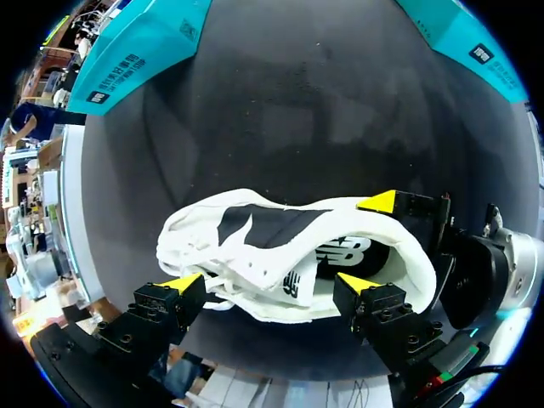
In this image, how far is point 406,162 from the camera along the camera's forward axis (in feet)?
0.537

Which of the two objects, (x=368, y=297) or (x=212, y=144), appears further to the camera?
(x=212, y=144)

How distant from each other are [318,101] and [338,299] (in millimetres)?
201

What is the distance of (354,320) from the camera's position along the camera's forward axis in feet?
0.237

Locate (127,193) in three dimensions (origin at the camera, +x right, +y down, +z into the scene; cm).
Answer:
(-28.6, -3.0, 27.7)

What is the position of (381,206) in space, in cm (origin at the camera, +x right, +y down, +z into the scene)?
(9.6, -0.1, 13.5)

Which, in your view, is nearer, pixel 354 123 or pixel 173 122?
pixel 354 123

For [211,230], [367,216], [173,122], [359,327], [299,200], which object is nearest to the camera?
[359,327]

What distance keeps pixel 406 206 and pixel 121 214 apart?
472 millimetres

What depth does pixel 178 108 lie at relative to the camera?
0.731 feet

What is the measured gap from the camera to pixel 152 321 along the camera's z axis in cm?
4.8

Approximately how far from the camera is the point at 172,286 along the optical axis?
0.080 m

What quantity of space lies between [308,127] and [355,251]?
14.1 centimetres

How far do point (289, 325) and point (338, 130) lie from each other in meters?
0.274

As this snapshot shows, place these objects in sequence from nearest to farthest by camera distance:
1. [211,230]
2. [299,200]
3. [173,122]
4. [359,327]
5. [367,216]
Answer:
1. [359,327]
2. [367,216]
3. [211,230]
4. [299,200]
5. [173,122]

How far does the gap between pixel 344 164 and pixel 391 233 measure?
4.06 inches

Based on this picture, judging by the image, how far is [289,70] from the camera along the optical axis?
180 millimetres

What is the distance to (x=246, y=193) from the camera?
0.675 ft

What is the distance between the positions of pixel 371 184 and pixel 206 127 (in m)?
0.221

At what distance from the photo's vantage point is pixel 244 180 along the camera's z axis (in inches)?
8.42

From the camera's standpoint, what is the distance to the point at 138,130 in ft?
0.821

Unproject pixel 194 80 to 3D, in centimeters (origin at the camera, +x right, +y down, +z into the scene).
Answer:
(-12.0, -20.0, 21.1)

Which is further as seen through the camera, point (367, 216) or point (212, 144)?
point (212, 144)
